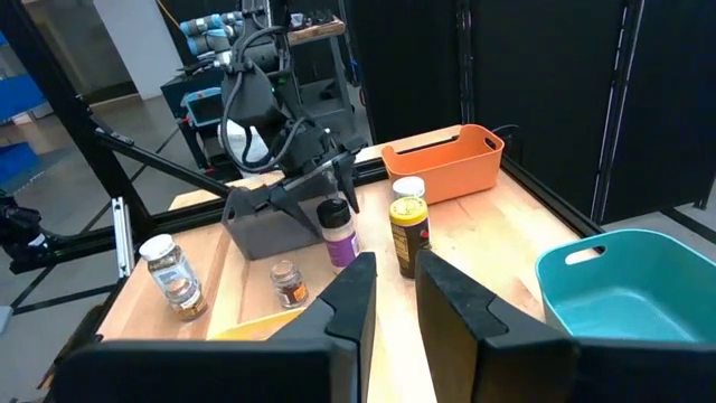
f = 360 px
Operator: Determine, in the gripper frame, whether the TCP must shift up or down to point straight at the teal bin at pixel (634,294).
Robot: Down.
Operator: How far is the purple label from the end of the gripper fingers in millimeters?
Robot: 393 millimetres.
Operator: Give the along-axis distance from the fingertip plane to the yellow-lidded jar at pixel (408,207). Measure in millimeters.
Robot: 332 millimetres.
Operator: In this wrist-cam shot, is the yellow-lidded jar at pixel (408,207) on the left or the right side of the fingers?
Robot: Right.
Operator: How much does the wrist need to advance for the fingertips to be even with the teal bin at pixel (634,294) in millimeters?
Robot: 243 millimetres.
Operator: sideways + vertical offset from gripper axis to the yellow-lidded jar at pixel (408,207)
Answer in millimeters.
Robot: Right 50 millimetres and down 110 millimetres.
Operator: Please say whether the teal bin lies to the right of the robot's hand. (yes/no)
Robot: Yes.
